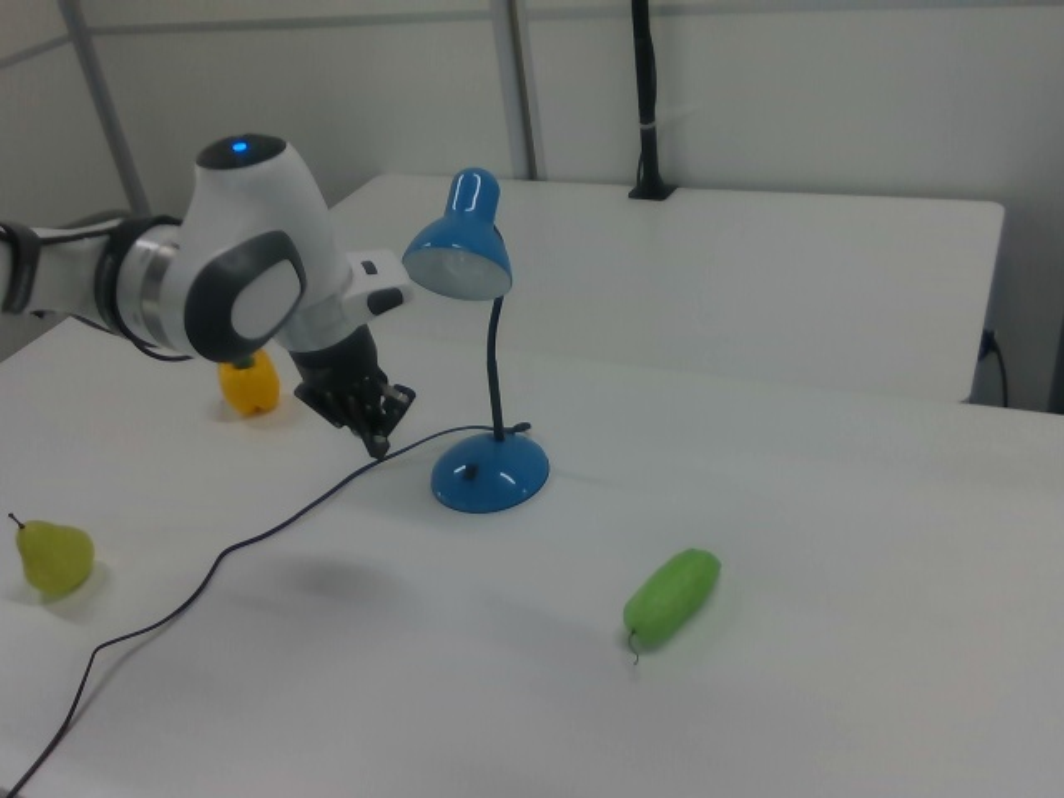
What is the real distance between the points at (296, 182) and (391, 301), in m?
0.14
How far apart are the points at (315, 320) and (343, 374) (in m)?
0.07
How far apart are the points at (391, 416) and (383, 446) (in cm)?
6.6
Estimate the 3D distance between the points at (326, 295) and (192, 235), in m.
0.13
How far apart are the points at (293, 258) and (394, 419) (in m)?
0.22
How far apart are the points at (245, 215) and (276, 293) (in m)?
0.06
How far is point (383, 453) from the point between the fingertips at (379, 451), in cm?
1.5
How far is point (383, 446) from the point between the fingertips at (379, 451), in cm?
2.4
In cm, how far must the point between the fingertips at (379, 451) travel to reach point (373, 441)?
3.0
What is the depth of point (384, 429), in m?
0.97
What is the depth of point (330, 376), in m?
0.90
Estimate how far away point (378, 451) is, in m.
1.01
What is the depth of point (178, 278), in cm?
73.2
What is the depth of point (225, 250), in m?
0.74
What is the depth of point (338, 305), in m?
0.85
